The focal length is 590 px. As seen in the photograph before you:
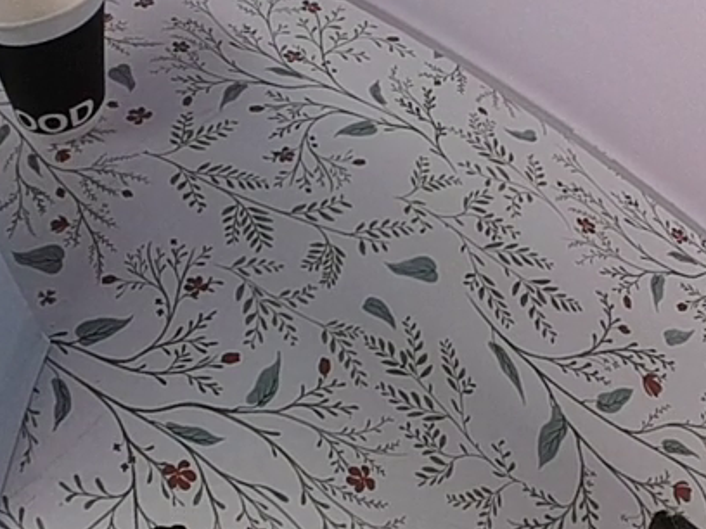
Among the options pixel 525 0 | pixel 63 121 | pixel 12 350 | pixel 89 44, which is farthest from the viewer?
pixel 525 0

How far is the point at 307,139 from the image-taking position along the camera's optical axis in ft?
1.31

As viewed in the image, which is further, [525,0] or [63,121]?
[525,0]

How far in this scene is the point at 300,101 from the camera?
0.42 m

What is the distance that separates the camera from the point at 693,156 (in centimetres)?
42.7

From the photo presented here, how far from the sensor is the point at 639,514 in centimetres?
29.4

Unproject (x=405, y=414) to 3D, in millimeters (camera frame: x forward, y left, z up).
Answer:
(307, -28, -80)

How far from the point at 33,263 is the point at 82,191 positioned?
0.06 meters

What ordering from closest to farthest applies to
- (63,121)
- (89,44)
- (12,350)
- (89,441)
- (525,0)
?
(12,350), (89,441), (89,44), (63,121), (525,0)

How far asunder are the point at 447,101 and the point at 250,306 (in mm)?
237

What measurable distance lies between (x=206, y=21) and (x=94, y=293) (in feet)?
0.85

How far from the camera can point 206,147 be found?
37.9cm

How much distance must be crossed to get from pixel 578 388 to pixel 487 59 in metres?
0.30

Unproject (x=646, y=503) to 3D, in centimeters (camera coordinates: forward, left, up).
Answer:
(29.8, -17.1, -14.3)

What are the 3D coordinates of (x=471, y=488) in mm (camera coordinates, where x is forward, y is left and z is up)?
(291, -61, -118)

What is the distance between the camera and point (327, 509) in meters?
0.27

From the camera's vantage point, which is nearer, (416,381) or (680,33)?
(416,381)

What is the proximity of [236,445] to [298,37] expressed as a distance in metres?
0.33

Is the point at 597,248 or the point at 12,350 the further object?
the point at 597,248

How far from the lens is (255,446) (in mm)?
284

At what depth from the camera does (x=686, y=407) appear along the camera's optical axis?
339 millimetres

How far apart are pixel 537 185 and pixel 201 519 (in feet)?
1.04

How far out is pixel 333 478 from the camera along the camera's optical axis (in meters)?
0.28
